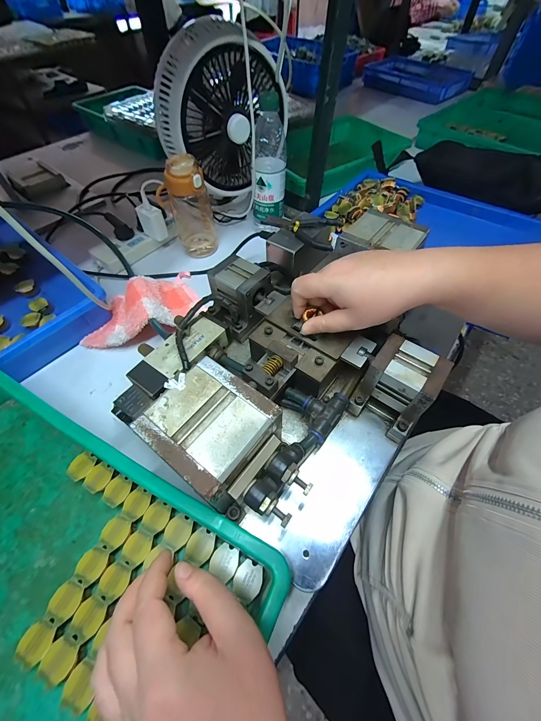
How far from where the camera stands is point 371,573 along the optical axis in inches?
11.35

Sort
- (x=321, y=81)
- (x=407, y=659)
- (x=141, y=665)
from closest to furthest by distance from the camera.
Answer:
(x=141, y=665) → (x=407, y=659) → (x=321, y=81)

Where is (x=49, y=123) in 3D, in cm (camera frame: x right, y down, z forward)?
(-130.9, -140.2, 169.4)

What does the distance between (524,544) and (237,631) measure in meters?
0.176

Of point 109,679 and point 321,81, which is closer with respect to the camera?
point 109,679

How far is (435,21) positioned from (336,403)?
109.71 inches

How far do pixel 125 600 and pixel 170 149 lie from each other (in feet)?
2.038

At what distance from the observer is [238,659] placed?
168 mm

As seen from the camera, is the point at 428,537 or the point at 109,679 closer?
the point at 109,679

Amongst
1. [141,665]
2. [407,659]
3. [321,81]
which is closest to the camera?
[141,665]

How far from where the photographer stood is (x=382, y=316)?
0.919ft

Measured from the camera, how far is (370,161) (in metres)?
0.677

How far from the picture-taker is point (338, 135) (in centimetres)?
82.5

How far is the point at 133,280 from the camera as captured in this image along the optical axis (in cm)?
45.9

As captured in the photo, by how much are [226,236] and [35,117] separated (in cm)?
197.6

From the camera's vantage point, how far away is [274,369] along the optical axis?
0.994ft

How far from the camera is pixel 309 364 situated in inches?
12.40

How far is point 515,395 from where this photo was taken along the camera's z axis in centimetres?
115.8

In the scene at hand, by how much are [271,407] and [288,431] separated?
0.096 metres

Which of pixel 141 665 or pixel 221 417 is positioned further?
pixel 221 417

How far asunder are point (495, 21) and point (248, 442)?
2.801 metres

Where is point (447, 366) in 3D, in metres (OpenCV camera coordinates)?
(0.174, 0.006, 0.281)

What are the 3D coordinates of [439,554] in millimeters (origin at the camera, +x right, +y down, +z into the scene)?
(134, 154, 227)
